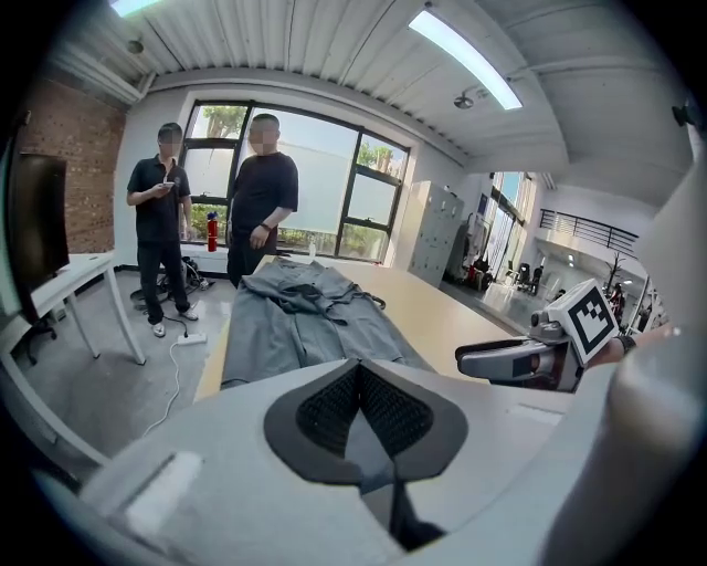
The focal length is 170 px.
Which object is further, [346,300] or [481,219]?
[481,219]

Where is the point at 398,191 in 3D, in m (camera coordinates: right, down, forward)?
(0.717, -1.512, 2.644)

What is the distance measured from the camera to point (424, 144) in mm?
2198

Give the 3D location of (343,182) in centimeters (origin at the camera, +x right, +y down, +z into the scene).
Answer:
(-21.1, -149.1, 236.4)

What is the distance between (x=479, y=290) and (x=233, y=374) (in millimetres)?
4223

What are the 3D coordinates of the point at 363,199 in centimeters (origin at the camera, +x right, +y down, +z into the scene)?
(11.9, -129.6, 255.3)

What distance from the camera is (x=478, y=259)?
351.7 cm

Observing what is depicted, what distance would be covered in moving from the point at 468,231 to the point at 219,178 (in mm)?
4296

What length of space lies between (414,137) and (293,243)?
2.593 meters

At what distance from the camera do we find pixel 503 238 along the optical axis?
4.378 meters

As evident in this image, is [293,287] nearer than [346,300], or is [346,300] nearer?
[293,287]

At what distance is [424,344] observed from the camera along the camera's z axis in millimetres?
433

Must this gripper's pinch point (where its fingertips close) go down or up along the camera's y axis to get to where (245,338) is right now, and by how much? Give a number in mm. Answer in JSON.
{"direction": "down", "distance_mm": 74}

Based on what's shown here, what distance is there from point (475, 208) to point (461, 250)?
1159mm

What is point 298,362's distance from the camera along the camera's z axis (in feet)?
0.976

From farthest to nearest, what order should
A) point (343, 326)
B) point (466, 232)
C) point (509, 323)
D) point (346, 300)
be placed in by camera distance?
point (466, 232) → point (509, 323) → point (346, 300) → point (343, 326)

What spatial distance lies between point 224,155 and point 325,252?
211.9 cm

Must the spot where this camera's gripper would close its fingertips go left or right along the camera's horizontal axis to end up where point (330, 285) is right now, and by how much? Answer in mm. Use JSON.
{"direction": "left", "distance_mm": 109}

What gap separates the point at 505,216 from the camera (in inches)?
159.42

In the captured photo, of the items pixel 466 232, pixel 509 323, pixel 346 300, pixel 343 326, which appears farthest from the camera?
pixel 466 232

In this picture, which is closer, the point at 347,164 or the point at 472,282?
the point at 347,164

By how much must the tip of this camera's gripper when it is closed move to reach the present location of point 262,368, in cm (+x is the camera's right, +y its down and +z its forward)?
(-18.1, 11.1, 15.1)

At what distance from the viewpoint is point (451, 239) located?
2.536 metres

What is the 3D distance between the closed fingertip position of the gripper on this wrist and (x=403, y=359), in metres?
0.288

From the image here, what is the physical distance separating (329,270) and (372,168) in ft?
7.959

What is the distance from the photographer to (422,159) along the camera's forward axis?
2.296 meters

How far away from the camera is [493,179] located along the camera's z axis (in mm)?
3010
